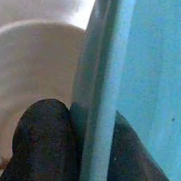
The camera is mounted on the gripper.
Determine whether the white ribbed cup near (10, 89) or the point at (108, 35) is closer to the camera.
the point at (108, 35)
Need depth of the point at (32, 77) from the camera.
about 11.8 in
From the camera, how far is the point at (116, 79)?
about 2.5 in
Give me the range from the camera to the point at (126, 18).
about 2.4 in
Taking 1 in as the threshold, is the point at (65, 178) beyond it from the camera?
yes
Based on this photo, what's the distance between the point at (106, 43) and the white ribbed cup near (10, 89)?
about 9.1 in
